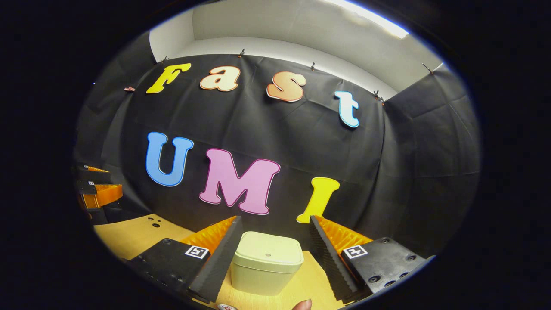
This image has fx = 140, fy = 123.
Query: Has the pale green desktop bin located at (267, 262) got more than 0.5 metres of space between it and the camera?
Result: no
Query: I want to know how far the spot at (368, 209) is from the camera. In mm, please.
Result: 632 millimetres
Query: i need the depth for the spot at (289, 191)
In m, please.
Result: 0.622 metres
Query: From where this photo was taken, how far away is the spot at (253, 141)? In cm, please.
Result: 60.7 centimetres
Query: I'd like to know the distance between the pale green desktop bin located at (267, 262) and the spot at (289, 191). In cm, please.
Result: 39.3 centimetres
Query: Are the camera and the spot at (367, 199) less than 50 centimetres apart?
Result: no
